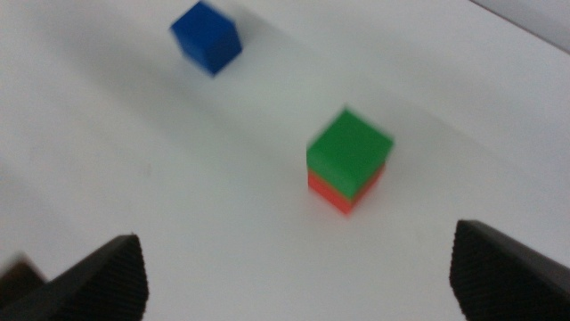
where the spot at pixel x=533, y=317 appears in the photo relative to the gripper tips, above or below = Below
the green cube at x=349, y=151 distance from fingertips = 7.8 inches
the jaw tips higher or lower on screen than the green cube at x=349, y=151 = Lower
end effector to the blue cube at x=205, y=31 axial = 13.7 inches
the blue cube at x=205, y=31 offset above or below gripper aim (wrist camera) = Up: 2.1 inches
